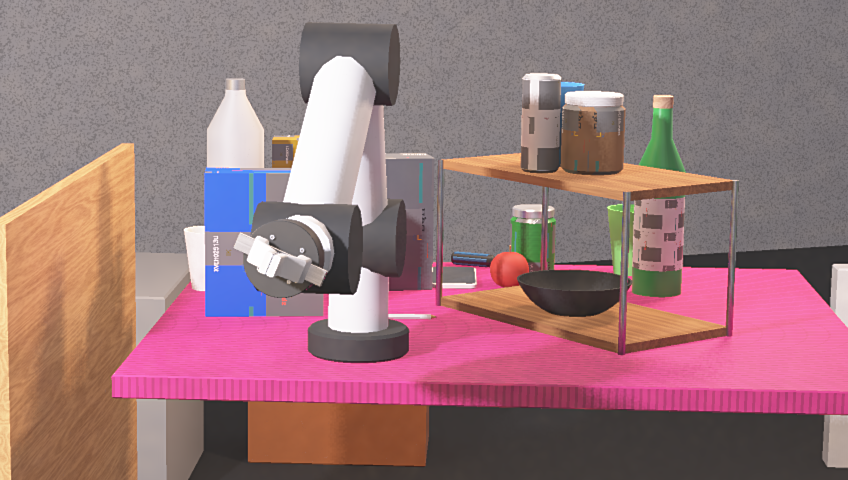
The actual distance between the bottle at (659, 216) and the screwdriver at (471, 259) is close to 0.37 m.
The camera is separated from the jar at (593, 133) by 2.59 m.
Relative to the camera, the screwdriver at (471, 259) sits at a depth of 3.09 m.
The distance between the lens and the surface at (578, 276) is 2.76 m.
